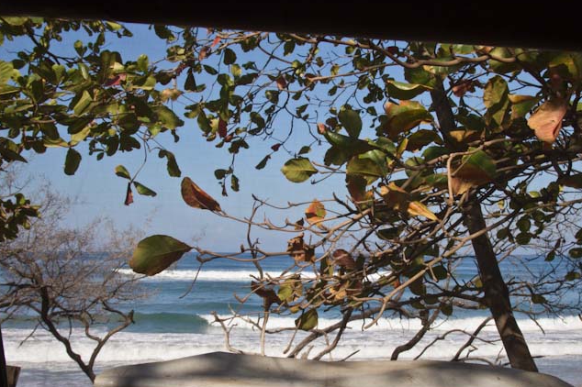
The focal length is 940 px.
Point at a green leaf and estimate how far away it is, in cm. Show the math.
Location: (156, 254)
Opposite edges: (129, 265), (185, 244)
Size in pixels = √((185 - 129)² + (265 - 244)²) = 60 px
True size ≈ 20.2 cm
Depth = focal length · true size / size in pixels = 940 · 20.2 / 60 = 316.5 cm
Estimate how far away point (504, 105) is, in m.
3.227
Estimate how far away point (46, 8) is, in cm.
217.5
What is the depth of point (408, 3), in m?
2.186
